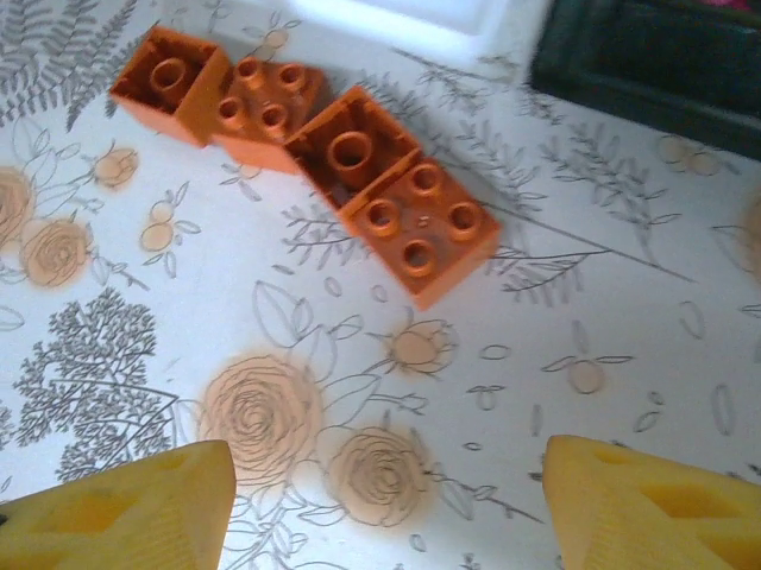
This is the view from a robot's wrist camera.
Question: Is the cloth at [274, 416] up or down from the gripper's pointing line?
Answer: down

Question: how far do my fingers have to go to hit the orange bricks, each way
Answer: 9mm to the left / 42mm up / 70mm forward

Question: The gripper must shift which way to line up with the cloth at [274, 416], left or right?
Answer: left

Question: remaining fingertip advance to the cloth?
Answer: 43mm

